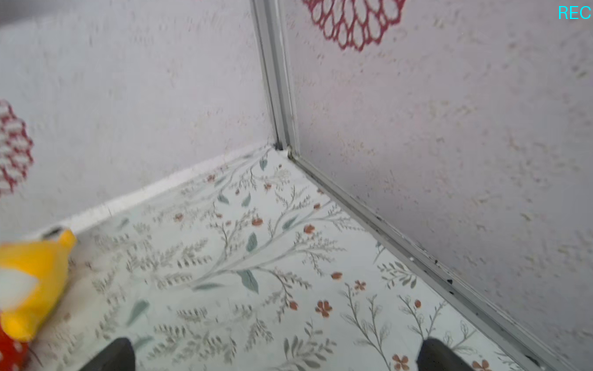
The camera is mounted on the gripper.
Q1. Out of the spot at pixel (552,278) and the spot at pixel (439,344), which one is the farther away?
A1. the spot at pixel (552,278)

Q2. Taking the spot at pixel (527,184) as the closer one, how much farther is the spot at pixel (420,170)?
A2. about 9.4 cm

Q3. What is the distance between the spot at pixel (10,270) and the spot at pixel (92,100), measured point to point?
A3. about 24.7 cm

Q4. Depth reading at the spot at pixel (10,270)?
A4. about 28.6 cm

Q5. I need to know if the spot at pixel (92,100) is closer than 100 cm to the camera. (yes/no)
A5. yes

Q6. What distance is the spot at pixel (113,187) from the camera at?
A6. about 49.2 cm

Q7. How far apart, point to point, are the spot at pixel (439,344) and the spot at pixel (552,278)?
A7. about 25.1 cm

